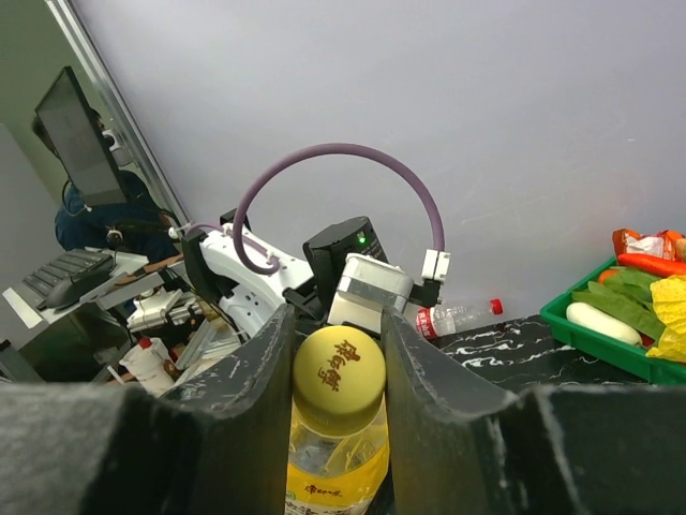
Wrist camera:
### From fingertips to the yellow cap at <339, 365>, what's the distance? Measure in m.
0.028 metres

